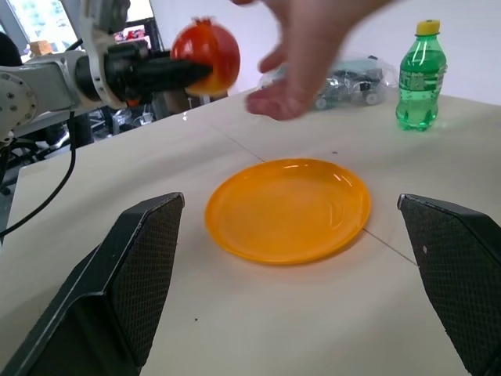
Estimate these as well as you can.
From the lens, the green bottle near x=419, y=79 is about 48 centimeters away.
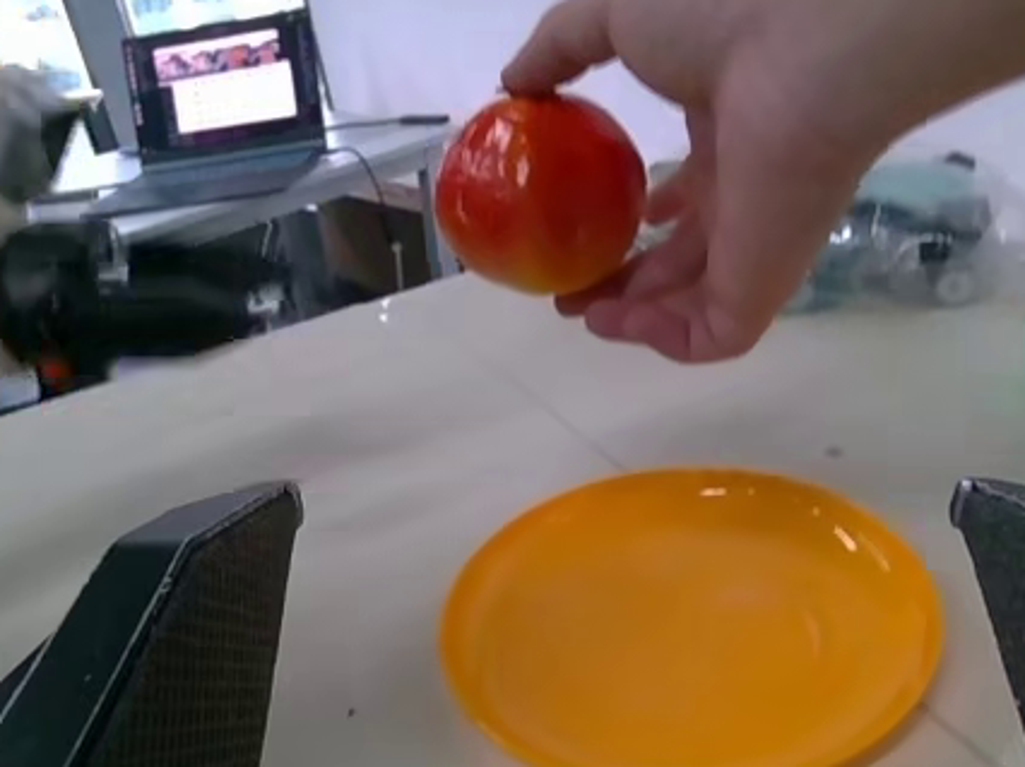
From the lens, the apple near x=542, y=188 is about 26 centimeters away.
